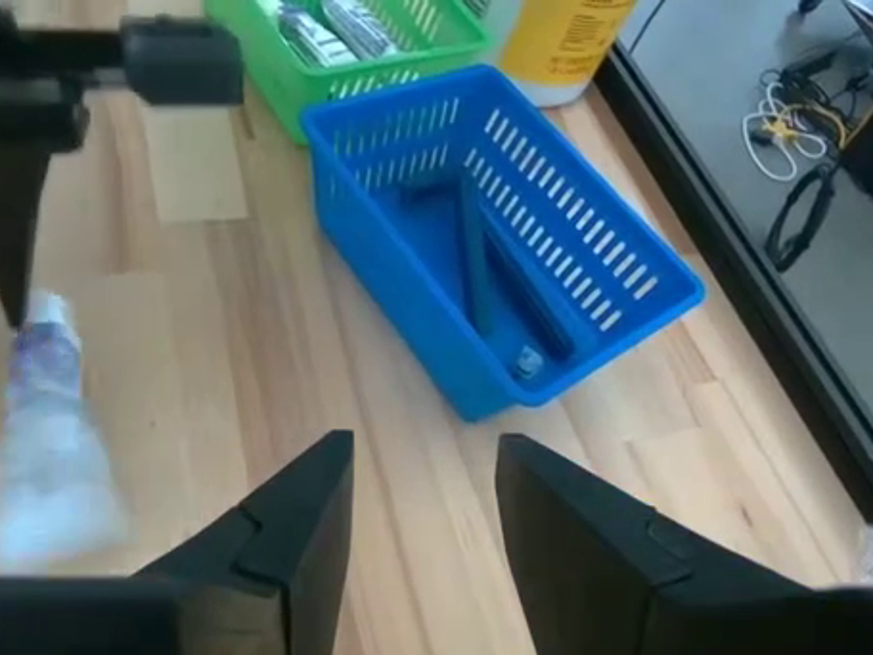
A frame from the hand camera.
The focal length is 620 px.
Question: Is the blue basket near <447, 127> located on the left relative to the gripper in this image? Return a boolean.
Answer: false

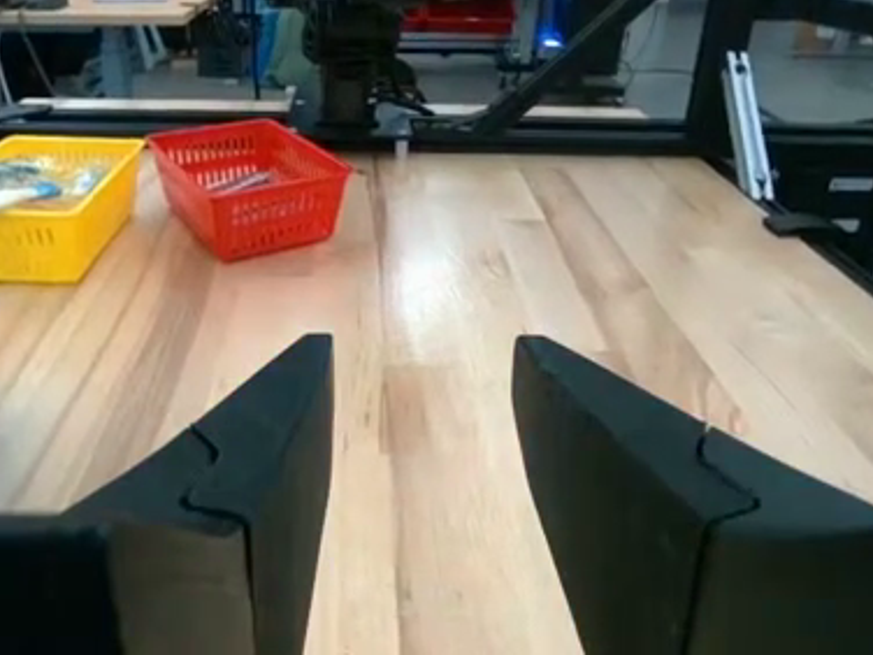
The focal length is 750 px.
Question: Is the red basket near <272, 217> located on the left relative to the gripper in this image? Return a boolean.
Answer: true

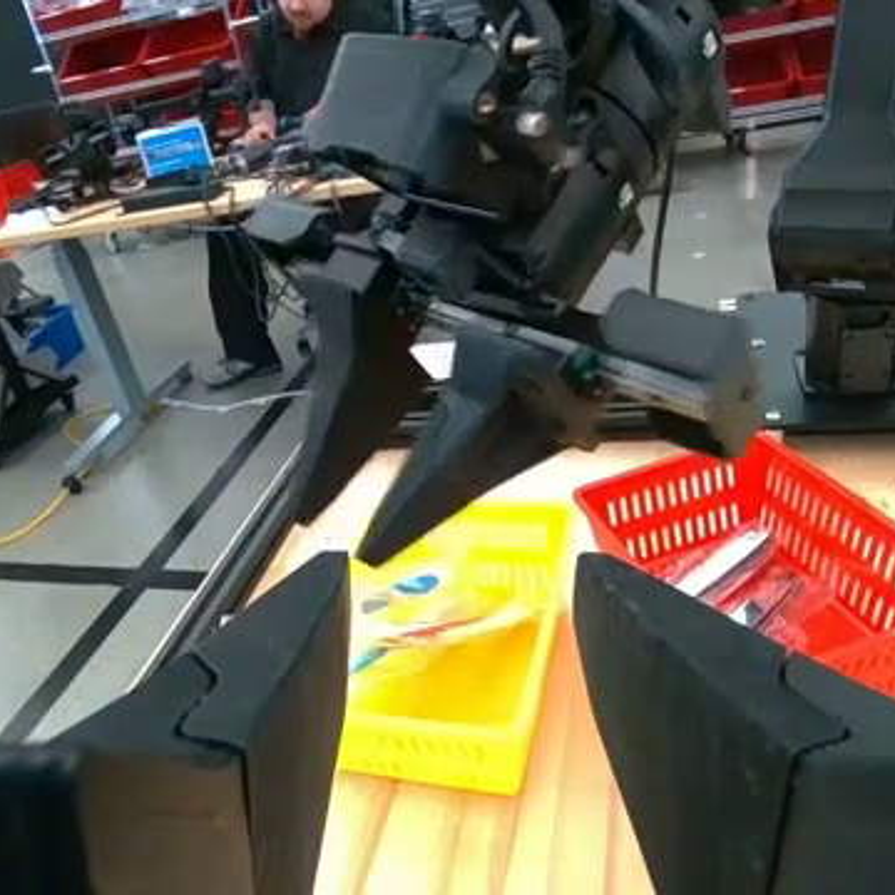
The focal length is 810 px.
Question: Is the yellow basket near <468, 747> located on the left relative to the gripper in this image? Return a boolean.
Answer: false

